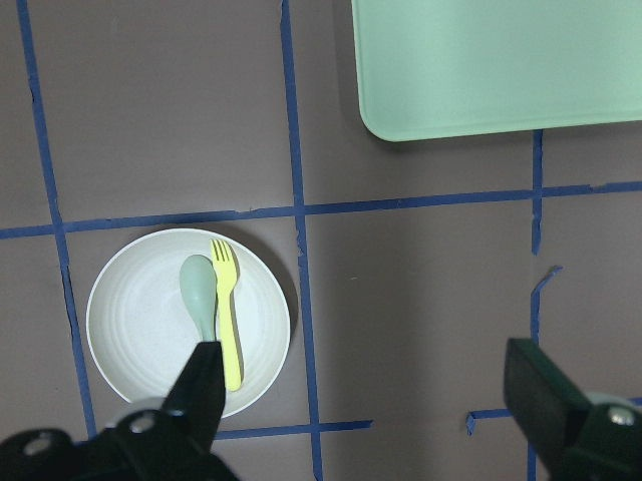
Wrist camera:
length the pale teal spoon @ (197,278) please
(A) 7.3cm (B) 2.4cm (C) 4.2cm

(A)

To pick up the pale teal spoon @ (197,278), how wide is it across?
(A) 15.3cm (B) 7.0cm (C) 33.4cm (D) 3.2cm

(D)

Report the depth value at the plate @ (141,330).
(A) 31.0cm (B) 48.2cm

(B)

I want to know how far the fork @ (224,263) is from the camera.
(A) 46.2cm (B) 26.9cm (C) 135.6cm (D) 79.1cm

(A)

